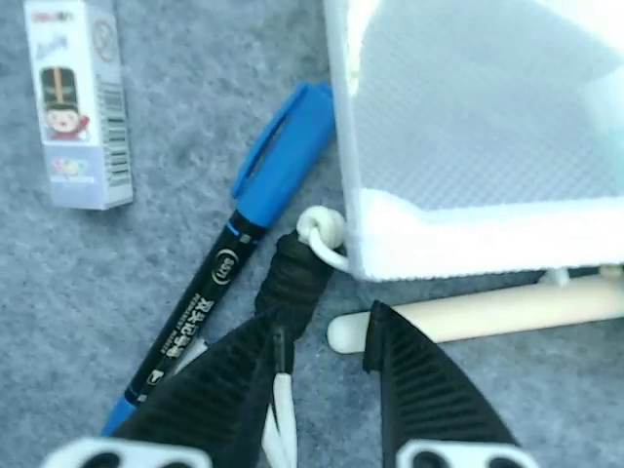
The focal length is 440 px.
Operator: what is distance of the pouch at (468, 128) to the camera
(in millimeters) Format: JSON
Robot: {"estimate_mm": 116}
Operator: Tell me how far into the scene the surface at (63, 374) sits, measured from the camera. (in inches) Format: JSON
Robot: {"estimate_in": 6.0}
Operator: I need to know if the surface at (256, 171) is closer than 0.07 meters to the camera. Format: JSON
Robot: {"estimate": false}
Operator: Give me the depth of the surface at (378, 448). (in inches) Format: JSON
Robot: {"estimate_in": 5.7}
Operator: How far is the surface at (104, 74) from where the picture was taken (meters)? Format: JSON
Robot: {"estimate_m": 0.116}
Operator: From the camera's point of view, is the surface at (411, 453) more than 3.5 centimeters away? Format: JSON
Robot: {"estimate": true}
